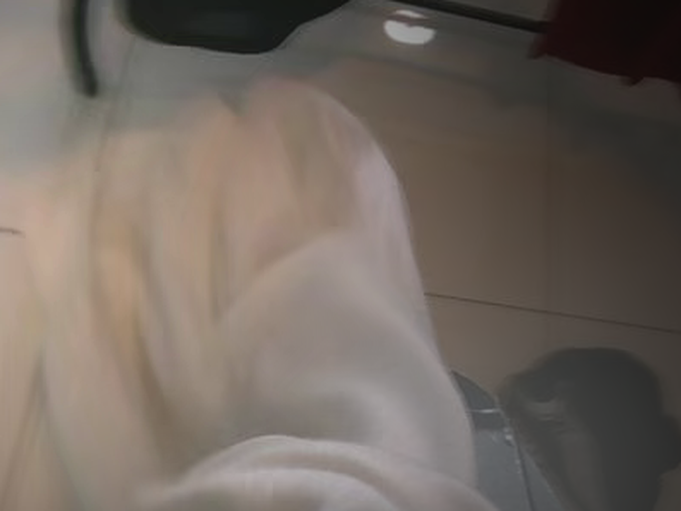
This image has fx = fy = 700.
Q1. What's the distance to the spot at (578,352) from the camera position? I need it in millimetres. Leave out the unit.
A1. 797

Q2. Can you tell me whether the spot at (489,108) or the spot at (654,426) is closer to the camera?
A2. spot at (654,426)

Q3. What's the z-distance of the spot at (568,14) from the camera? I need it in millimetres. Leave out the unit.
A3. 775

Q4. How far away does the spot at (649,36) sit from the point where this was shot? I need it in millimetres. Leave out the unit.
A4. 758

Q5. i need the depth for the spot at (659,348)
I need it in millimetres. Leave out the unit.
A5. 830

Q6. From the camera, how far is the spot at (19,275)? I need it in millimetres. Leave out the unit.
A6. 807

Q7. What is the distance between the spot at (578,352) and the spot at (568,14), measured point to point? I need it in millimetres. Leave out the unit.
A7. 384

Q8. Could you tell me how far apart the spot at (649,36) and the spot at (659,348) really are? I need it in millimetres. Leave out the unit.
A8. 369

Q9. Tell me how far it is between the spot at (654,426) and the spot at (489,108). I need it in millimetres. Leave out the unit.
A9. 464

